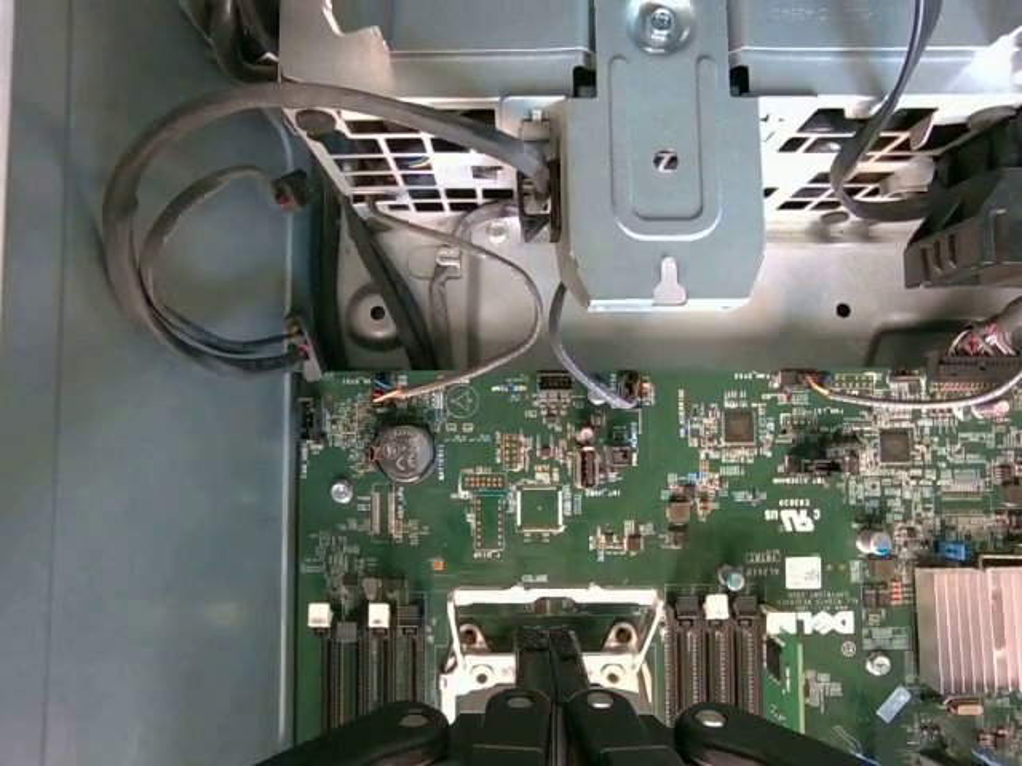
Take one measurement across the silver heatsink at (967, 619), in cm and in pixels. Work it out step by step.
Actual size ≈ 4.4 cm
Edges: (967, 568), (967, 694)
Apparent size = 694 - 568 = 126 px
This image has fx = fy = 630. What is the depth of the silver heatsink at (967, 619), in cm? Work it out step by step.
Depth = focal length · actual size / apparent size = 630 · 4.4 / 126 = 22.0 cm
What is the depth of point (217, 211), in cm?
17.5
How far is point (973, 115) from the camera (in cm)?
16.8
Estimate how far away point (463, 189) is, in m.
0.222
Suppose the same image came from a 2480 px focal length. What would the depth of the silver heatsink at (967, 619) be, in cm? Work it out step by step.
Depth = focal length · actual size / apparent size = 2480 · 4.4 / 126 = 86.6 cm
